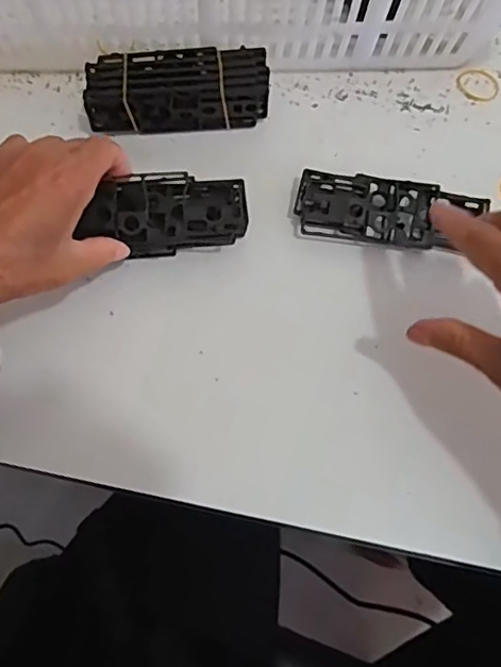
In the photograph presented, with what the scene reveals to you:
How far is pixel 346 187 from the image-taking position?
41.3 cm

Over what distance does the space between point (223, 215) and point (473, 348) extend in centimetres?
16.5

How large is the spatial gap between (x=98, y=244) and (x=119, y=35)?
17.1 cm

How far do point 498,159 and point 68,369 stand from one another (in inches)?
13.16

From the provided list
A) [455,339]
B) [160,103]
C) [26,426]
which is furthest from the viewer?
[160,103]

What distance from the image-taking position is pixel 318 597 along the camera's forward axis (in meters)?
0.959

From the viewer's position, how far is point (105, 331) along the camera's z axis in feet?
1.279

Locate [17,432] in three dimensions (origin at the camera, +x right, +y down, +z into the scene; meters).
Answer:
(-0.137, 0.056, 0.362)

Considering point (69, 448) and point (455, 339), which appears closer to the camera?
point (455, 339)

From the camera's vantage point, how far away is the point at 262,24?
0.409m

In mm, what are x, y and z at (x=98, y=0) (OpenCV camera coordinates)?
(-100, -218, 374)

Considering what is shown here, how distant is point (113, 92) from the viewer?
409 mm

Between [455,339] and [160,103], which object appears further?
[160,103]

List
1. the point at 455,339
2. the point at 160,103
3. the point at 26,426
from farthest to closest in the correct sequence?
the point at 160,103 → the point at 26,426 → the point at 455,339

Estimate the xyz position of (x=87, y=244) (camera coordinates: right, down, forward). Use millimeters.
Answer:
(-95, -53, 349)

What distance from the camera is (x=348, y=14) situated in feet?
1.319

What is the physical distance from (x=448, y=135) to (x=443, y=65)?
6.1cm

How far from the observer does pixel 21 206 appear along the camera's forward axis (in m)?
0.302

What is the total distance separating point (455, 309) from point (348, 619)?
0.683 meters

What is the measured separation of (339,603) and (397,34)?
801 mm

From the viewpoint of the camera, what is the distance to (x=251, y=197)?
0.426 metres

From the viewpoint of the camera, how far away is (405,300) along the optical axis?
407 mm
